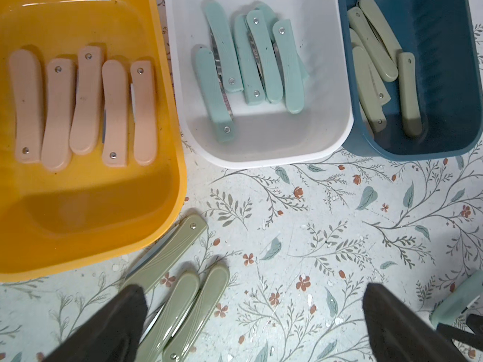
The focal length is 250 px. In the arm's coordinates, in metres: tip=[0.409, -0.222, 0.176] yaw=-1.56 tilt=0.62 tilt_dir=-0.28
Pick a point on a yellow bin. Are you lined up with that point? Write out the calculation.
Yellow bin: pixel (22, 223)
Going straight down, the gripper lands at: (229, 230)
Offset right in the image ≈ -0.186 m
Offset up in the image ≈ 0.013 m
Image right, in the arm's axes = (cos(yaw), sin(yaw)) = (cos(-1.56), sin(-1.56)) = (0.011, -1.000)
Image up, in the arm's axes = (-sin(yaw), cos(yaw)) = (1.000, 0.011)
Move = offset right × image right + offset up × image up = -0.186 × (0.011, -1.000) + 0.013 × (1.000, 0.011) = (0.011, 0.186) m
New position = tip + move = (0.409, -0.222) + (0.011, 0.186) = (0.420, -0.036) m
Length of the move = √(0.011² + 0.186²) = 0.186 m
Lined up (within 0.02 m)? 0.186 ≥ 0.02, so no
